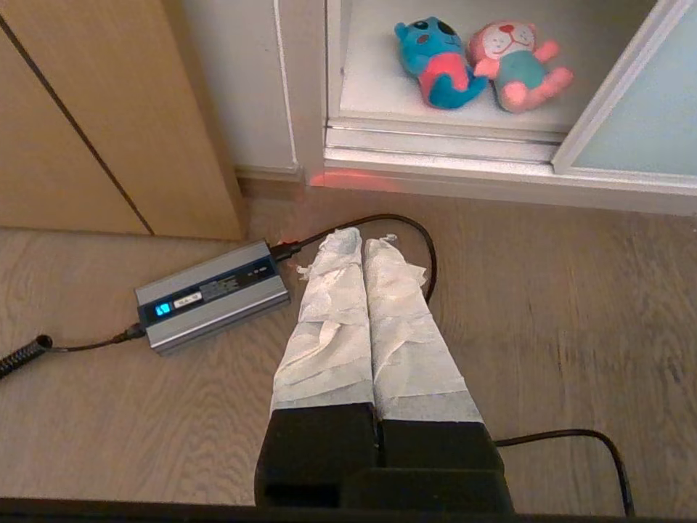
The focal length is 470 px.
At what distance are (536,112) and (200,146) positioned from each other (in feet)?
1.916

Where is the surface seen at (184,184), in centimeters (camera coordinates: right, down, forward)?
(-23.0, -10.7, 64.3)

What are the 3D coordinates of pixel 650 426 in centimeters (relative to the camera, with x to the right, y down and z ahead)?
(43.2, 23.8, 71.2)

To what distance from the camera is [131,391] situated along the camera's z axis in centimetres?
69.1

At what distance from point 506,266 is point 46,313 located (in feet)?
2.510

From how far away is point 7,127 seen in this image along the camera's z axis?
53.9 centimetres

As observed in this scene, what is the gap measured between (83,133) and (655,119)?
77.3 centimetres

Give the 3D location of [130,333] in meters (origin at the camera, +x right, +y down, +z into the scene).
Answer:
(-0.342, 0.111, 0.710)

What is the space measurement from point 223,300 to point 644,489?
25.46 inches

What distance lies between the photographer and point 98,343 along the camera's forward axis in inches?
28.15

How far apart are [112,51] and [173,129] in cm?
11.2

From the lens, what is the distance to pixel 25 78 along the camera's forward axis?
46.9 centimetres

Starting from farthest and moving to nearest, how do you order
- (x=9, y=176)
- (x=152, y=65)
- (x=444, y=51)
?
1. (x=444, y=51)
2. (x=9, y=176)
3. (x=152, y=65)

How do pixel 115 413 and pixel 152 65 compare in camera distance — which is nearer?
pixel 152 65

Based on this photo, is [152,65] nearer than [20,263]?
Yes

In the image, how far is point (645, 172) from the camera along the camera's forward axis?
0.818 metres

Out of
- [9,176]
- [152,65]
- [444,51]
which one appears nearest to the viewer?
[152,65]

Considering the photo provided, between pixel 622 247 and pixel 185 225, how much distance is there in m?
0.732

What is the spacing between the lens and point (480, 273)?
2.631 ft

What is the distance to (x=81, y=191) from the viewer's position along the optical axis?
0.663m

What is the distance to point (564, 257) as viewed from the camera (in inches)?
32.42

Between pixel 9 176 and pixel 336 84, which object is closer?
pixel 9 176

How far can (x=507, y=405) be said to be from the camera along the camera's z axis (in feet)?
2.337
